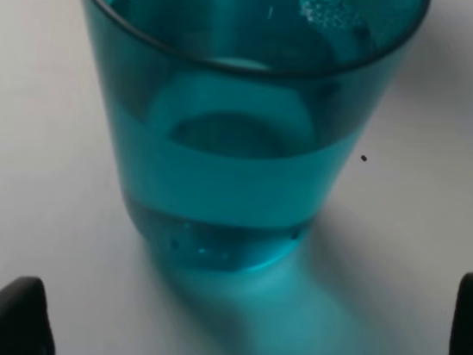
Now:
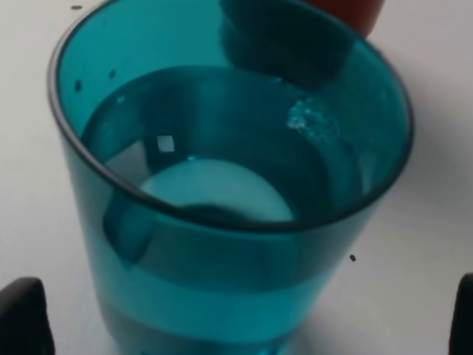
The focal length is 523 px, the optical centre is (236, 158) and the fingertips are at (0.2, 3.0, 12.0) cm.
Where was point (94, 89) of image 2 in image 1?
out of view
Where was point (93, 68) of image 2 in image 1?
out of view
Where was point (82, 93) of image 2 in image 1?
out of view
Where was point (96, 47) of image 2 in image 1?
out of view
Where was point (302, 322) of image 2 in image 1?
[320, 211]
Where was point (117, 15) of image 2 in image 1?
out of view
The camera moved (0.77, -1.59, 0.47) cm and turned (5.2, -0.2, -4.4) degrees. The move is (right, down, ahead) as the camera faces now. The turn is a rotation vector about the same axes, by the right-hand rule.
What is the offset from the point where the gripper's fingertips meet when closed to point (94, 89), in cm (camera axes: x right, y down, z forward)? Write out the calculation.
Same point in image 1: out of view, so can't triangulate
Depth ≈ 12.1 cm
Right of the camera = (x − centre x) × depth ÷ focal length = (94 − 236) × 12.1 ÷ 523 = -3.3 cm
Down from the camera = (y − centre y) × depth ÷ focal length = (89 − 158) × 12.1 ÷ 523 = -1.6 cm
Offset = (right, down, depth) − fingertips = (-3.3, -1.6, 12.1) − (0.2, 3.0, 12.0) = (-3.5, -4.6, 0.1) cm
Would the fingertips close on that exact spot? no
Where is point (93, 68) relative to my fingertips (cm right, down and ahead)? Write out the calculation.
Same point in image 1: out of view, so can't triangulate
Depth ≈ 11.7 cm
Right of the camera = (x − centre x) × depth ÷ focal length = (93 − 236) × 11.7 ÷ 523 = -3.2 cm
Down from the camera = (y − centre y) × depth ÷ focal length = (68 − 158) × 11.7 ÷ 523 = -2.0 cm
Offset = (right, down, depth) − fingertips = (-3.2, -2.0, 11.7) − (0.2, 3.0, 12.0) = (-3.4, -5.0, -0.3) cm
Would the fingertips close on that exact spot? no
